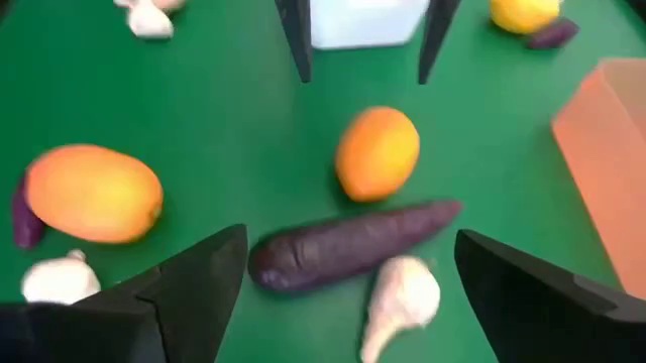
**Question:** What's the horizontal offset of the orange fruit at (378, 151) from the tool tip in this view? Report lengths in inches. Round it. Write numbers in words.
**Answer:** One inch to the right

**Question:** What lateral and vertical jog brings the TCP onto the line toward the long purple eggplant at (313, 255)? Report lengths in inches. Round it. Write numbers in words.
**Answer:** One inch to the left and two inches down

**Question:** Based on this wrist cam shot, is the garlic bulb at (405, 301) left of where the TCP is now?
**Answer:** No

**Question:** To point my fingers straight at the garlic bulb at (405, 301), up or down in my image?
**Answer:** Down

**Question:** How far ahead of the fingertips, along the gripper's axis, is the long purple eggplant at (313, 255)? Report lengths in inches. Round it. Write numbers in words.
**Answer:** Three inches

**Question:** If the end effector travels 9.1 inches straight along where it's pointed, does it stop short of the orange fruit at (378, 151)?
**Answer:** No

